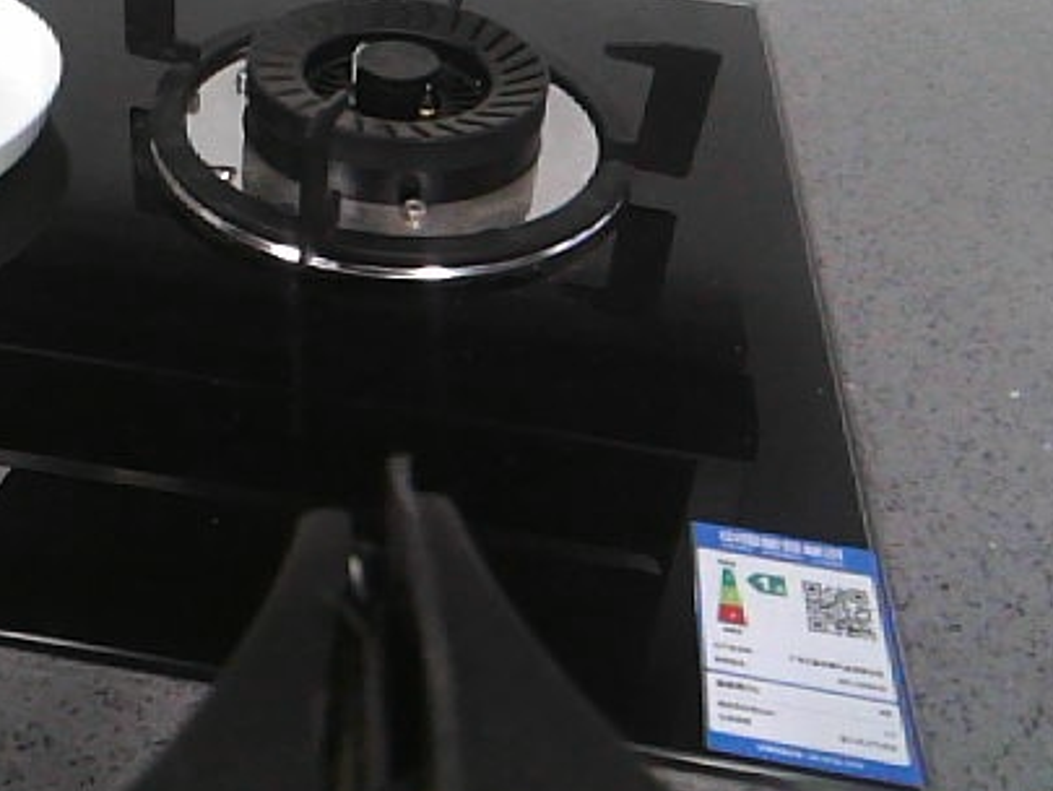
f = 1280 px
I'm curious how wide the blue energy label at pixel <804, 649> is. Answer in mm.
48 millimetres.
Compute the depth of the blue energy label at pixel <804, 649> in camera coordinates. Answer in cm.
30 centimetres.
